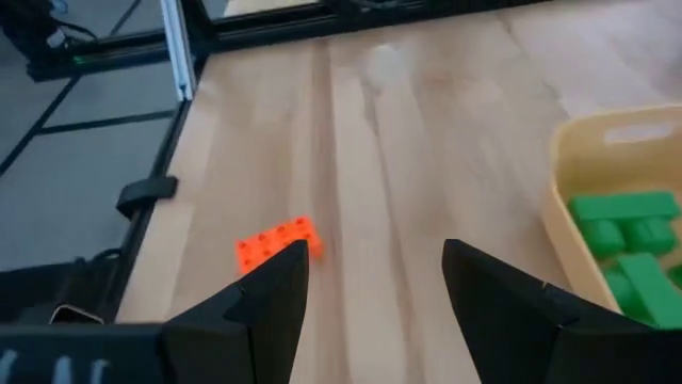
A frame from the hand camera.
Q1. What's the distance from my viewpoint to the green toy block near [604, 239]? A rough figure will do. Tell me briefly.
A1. About 22 cm.

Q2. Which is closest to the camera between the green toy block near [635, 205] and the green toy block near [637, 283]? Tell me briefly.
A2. The green toy block near [637, 283] is in front.

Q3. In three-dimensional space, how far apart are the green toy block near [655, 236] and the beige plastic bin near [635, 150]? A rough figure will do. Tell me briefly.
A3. Close to 6 cm.

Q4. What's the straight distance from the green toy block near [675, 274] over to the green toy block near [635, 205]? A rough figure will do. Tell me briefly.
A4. About 5 cm, straight-line.

